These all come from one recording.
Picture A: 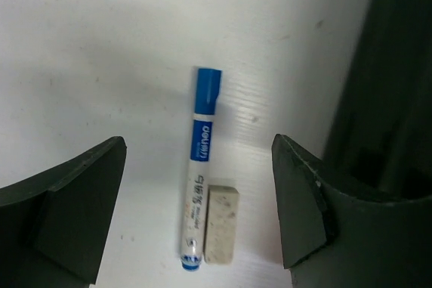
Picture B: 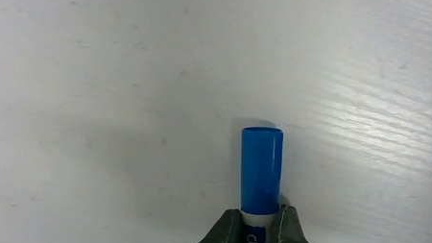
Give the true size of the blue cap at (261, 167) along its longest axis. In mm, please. That's around 32 millimetres.
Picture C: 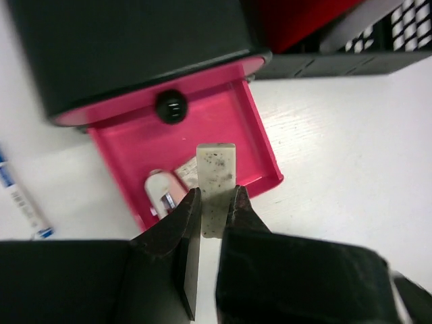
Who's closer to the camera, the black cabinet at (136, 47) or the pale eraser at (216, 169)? It's the pale eraser.
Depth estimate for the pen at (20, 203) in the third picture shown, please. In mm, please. Estimated at 345 millimetres.
